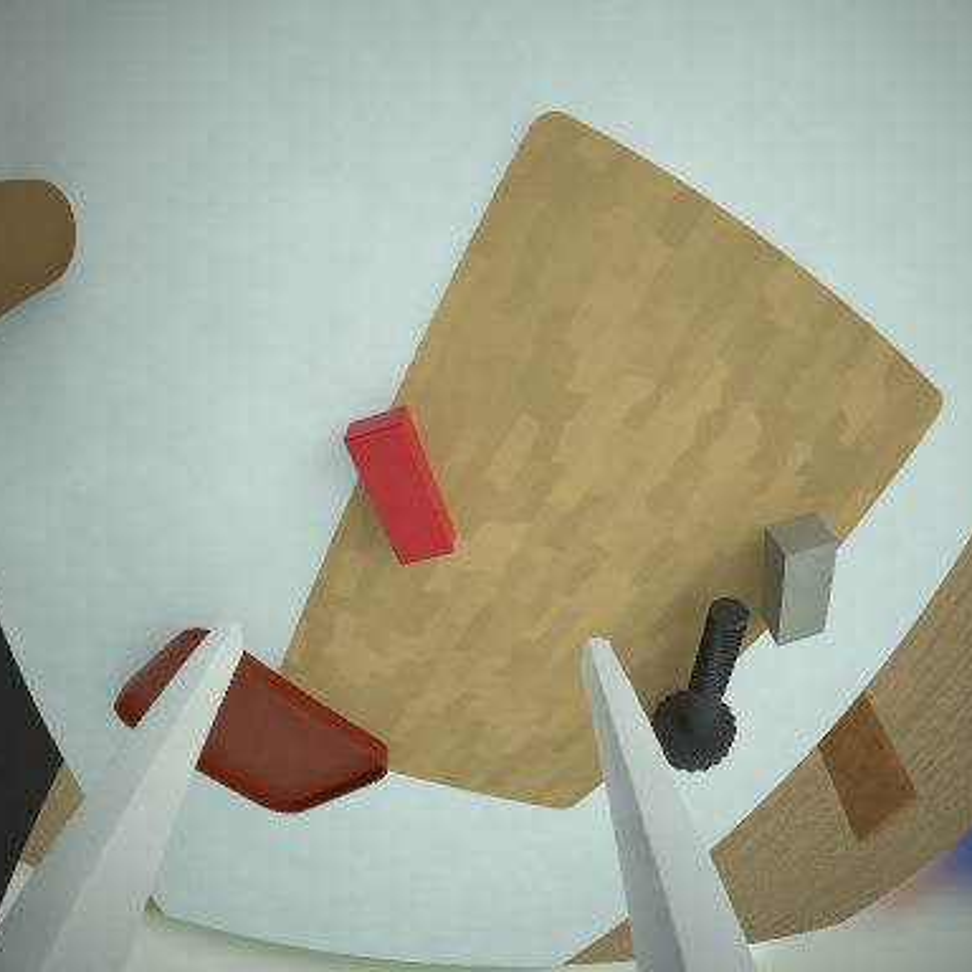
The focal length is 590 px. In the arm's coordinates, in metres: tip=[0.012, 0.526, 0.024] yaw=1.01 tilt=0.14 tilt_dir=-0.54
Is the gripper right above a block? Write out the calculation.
Block: pixel (401, 484)
Going straight down, the gripper lands at: (435, 415)
Gap right in the image ≈ -0.012 m
Gap up in the image ≈ -0.020 m
Image right, in the arm's axes = (cos(yaw), sin(yaw)) = (cos(1.01), sin(1.01)) = (0.532, 0.847)
Image up, in the arm's axes = (-sin(yaw), cos(yaw)) = (-0.847, 0.532)
Move = gap right · image right + gap up · image up = -0.012 · (0.532, 0.847) + (-0.020) · (-0.847, 0.532) = (0.011, -0.021) m
Goal = tip + move = (0.012, 0.526) + (0.011, -0.021) = (0.023, 0.505) m
Distance to move = √(0.011² + (-0.021)²) = 0.024 m
Lined up (within 0.02 m)? 0.024 ≥ 0.02, so no
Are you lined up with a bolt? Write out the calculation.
Bolt: pixel (710, 677)
Going straight down, the gripper lands at: (435, 415)
Gap right in the image ≈ 0.131 m
Gap up in the image ≈ -0.113 m
Image right, in the arm's axes = (cos(yaw), sin(yaw)) = (cos(1.01), sin(1.01)) = (0.532, 0.847)
Image up, in the arm's axes = (-sin(yaw), cos(yaw)) = (-0.847, 0.532)
Move = gap right · image right + gap up · image up = 0.131 · (0.532, 0.847) + (-0.113) · (-0.847, 0.532) = (0.165, 0.051) m
Goal = tip + move = (0.012, 0.526) + (0.165, 0.051) = (0.177, 0.577) m
Distance to move = √(0.165² + 0.051²) = 0.173 m
Lined up (within 0.02 m)? 0.173 ≥ 0.02, so no
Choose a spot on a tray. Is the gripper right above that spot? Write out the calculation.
Tray: pixel (267, 735)
Going straight down, the gripper lands at: (435, 415)
Gap right in the image ≈ -0.103 m
Gap up in the image ≈ -0.210 m
Image right, in the arm's axes = (cos(yaw), sin(yaw)) = (cos(1.01), sin(1.01)) = (0.532, 0.847)
Image up, in the arm's axes = (-sin(yaw), cos(yaw)) = (-0.847, 0.532)
Move = gap right · image right + gap up · image up = -0.103 · (0.532, 0.847) + (-0.210) · (-0.847, 0.532) = (0.123, -0.199) m
Goal = tip + move = (0.012, 0.526) + (0.123, -0.199) = (0.135, 0.327) m
Distance to move = √(0.123² + (-0.199)²) = 0.234 m
Lined up (within 0.02 m)? 0.234 ≥ 0.02, so no
